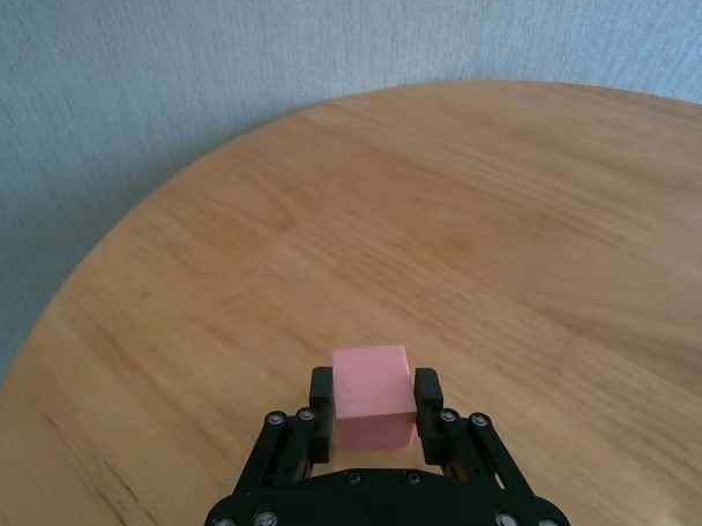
How far is point <368, 271> from where the picture was taken in cm? Just the number.
25.7
does the pink block at <373, 396> exceed 8 centimeters in distance from the camera
(Y/N)
Y
Can you tell how much farther the camera is from point <107, 173> than from point <0, 489> in cm? Just the number.
20.3
